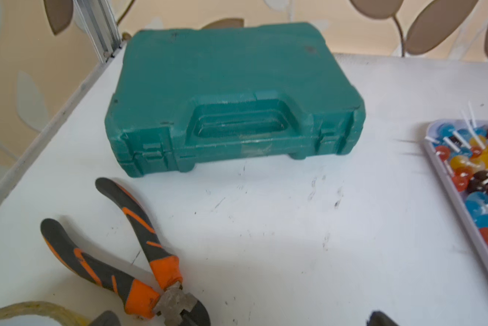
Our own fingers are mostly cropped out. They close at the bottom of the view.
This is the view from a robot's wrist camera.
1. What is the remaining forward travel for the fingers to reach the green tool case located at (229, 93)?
Estimated 189 millimeters.
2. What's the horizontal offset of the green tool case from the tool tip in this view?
Looks like 15 millimeters to the left.
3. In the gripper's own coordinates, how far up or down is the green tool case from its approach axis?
53 millimeters up relative to the gripper axis.
